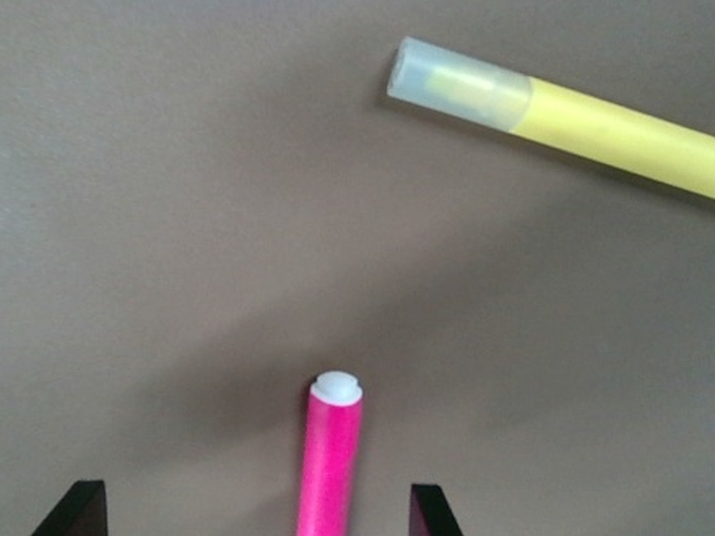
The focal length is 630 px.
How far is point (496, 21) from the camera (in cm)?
16.8
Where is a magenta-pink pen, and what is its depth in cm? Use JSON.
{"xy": [335, 395], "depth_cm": 18.4}
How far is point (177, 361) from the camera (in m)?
0.188
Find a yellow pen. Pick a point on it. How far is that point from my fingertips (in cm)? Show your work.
Where the fingertips would meet: at (263, 509), depth ≈ 16.4 cm
Yellow pen: at (454, 83), depth ≈ 16.2 cm
Forward = object depth − fingertip depth = 16.2 − 16.4 = -0.2 cm
Right of the fingertips ≈ 4.9 cm
Down from the fingertips ≈ -11.1 cm
Straight-line distance = √(forward² + right² + down²) = √((-0.2)² + 4.9² + (-11.1)²) = 12.1 cm
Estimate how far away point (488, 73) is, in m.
0.163
